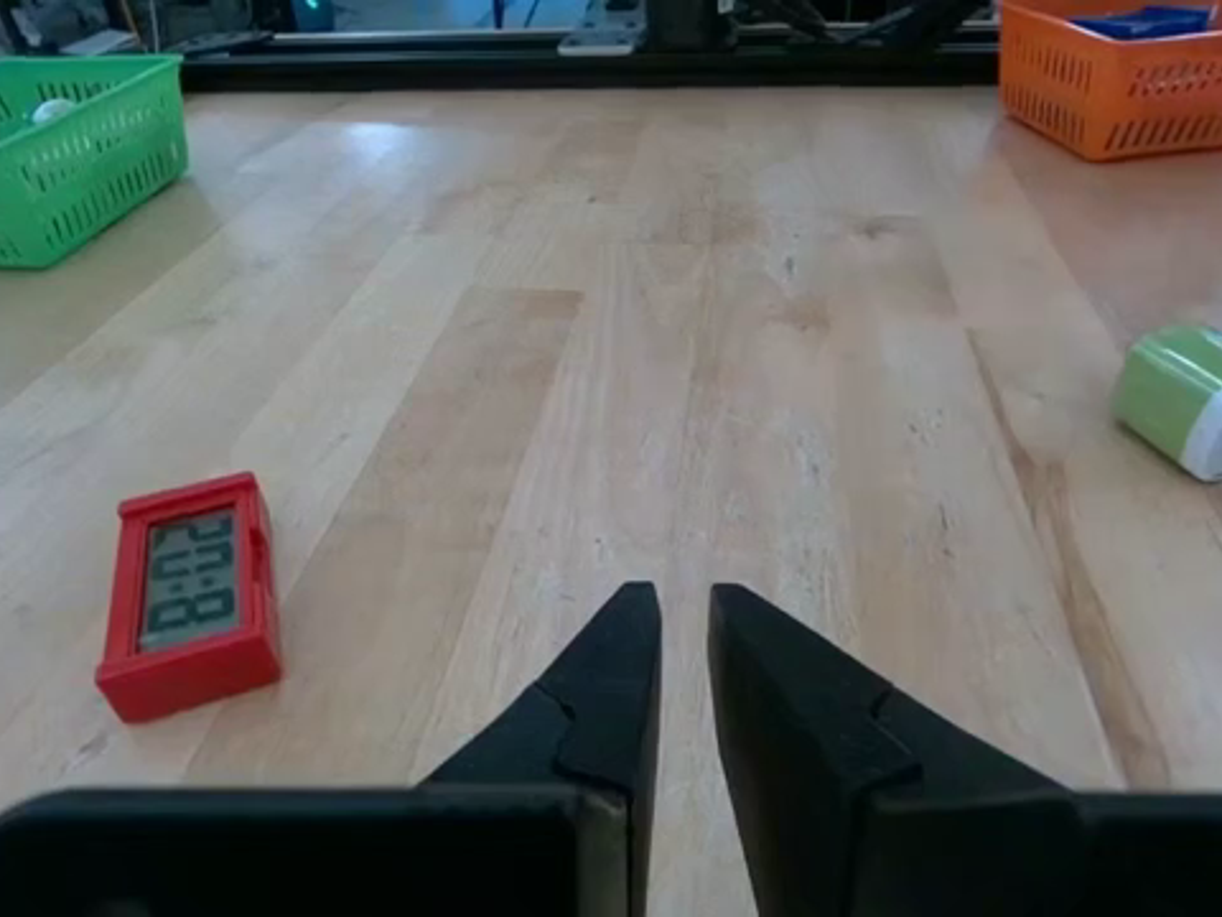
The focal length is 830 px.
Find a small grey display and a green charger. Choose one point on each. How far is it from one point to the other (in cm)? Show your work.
Small grey display: pixel (192, 587), depth ≈ 19.1 cm
Green charger: pixel (1210, 398), depth ≈ 20.7 cm
Gap across the image ≈ 25.4 cm
Depth gap = 20.7 − 19.1 = 1.6 cm
Total distance = √(gap across the image² + depth gap²) = √(25.4² + 1.6²) = 25.5 cm
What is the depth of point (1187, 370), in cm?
21.5
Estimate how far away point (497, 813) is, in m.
0.035
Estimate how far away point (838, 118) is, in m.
0.465
